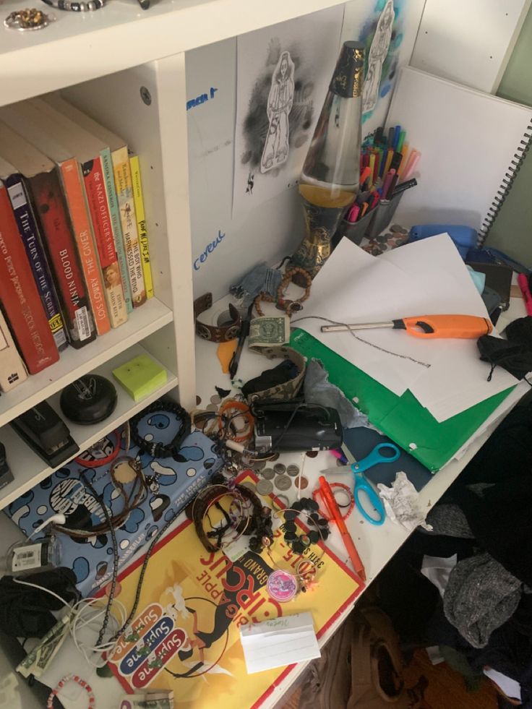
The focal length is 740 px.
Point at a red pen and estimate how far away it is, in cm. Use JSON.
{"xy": [341, 527], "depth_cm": 90.3}
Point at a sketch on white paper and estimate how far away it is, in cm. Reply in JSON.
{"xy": [280, 102], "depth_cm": 99.1}
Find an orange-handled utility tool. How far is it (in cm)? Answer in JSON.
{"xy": [428, 327], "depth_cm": 106.8}
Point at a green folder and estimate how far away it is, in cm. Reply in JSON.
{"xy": [398, 407], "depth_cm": 100.5}
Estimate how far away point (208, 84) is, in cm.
87.3
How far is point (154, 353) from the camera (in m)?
0.924
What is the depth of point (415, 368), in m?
1.042
